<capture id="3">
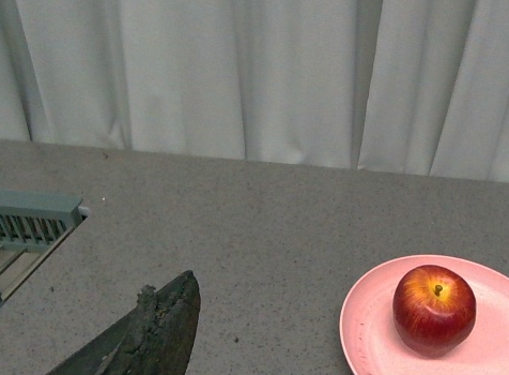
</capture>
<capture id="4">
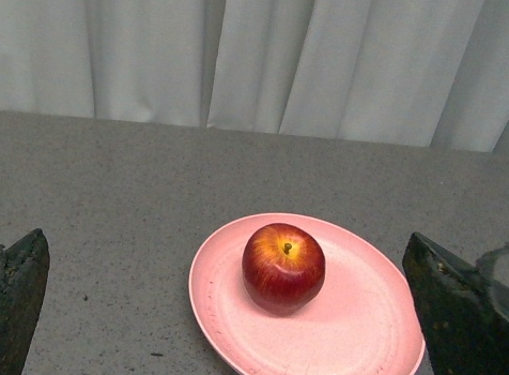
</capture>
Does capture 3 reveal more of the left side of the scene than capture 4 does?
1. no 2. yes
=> 2.
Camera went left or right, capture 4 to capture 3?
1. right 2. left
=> 2.
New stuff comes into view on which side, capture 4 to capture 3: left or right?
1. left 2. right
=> 1.
